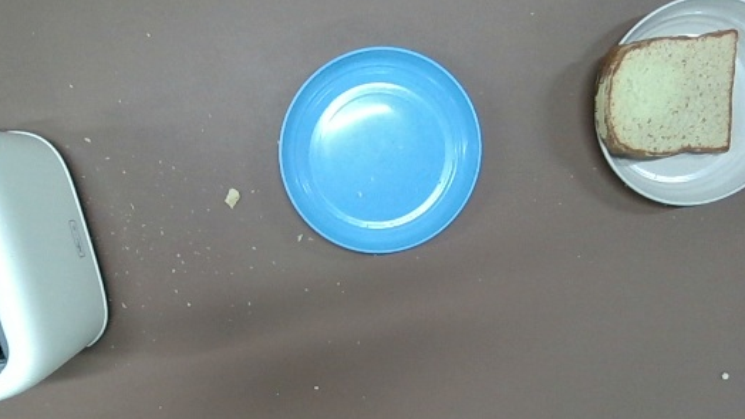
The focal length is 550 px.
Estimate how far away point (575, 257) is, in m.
0.58
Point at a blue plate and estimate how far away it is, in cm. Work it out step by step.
Pixel: (380, 148)
Endpoints: (307, 222), (452, 77)
Apparent span = √((452 − 307)² + (222 − 77)²) = 205 px
Physical span ≈ 19.8 cm
Distance = focal length × physical span / apparent span = 550 × 19.8 / 205 = 53.1 cm
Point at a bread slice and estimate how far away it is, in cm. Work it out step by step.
Pixel: (664, 90)
Endpoints: (666, 37), (666, 155)
Apparent span = 155 − 37 = 118 px
Physical span ≈ 10.9 cm
Distance = focal length × physical span / apparent span = 550 × 10.9 / 118 = 50.8 cm
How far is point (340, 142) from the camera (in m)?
0.55
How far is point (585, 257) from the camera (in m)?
0.58
